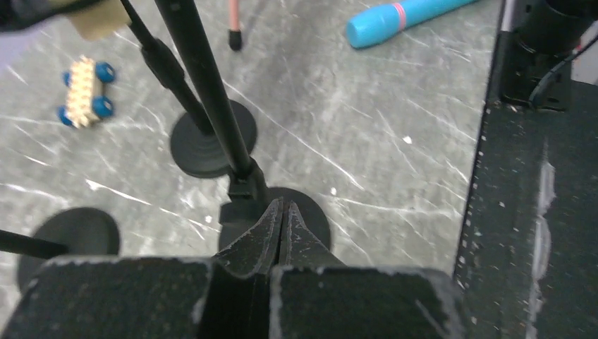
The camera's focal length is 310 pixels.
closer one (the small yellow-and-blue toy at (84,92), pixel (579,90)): pixel (579,90)
